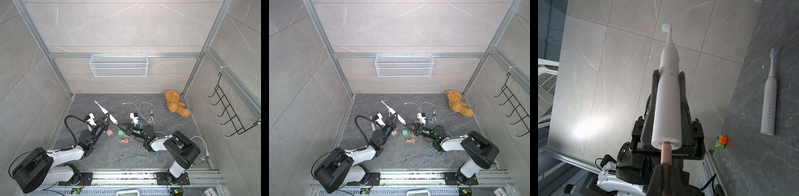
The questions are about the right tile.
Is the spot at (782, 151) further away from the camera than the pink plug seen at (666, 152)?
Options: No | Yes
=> Yes
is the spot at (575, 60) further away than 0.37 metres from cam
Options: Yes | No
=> Yes
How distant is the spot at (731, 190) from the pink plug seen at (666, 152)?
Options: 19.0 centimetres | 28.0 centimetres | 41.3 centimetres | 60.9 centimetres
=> 41.3 centimetres
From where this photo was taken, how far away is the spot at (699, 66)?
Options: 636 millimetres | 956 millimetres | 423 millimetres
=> 636 millimetres
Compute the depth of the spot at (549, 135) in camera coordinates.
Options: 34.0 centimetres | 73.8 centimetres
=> 73.8 centimetres
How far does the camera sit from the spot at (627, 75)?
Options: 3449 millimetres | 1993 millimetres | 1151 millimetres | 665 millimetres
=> 665 millimetres
